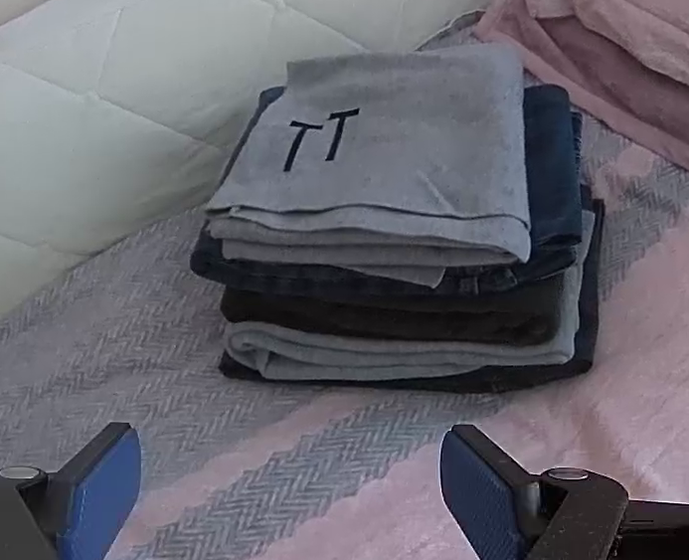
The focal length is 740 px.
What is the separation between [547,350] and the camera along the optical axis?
484 millimetres

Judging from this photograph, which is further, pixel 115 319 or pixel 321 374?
pixel 115 319

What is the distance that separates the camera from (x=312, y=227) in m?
0.49

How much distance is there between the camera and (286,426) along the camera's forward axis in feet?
1.73

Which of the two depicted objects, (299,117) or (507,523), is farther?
(299,117)

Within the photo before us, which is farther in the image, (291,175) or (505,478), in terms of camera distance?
(291,175)

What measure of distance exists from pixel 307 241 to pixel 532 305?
153 millimetres

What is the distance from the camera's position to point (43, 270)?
2.239 ft

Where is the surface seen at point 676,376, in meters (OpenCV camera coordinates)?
(0.241, 0.070, 0.500)

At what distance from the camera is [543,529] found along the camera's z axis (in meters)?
0.09

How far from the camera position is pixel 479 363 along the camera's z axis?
0.49 metres

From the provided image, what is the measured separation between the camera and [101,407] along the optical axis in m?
0.56

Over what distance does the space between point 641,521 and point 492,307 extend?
384mm

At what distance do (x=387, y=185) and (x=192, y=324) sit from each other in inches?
8.61

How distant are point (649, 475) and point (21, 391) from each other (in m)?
0.50

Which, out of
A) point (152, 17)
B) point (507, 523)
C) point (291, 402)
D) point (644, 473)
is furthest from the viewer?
point (152, 17)

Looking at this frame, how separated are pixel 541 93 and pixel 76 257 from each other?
456mm

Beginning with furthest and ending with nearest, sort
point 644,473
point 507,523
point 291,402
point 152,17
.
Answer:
point 152,17 > point 291,402 > point 644,473 > point 507,523

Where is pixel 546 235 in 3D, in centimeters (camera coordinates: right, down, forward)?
(12.6, -2.7, 45.1)

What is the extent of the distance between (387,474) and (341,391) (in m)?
0.08

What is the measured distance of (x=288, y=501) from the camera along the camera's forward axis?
484 mm

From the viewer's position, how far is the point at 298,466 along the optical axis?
0.50 m

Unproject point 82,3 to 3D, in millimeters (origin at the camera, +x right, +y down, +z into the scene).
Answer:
(-247, -263, 642)
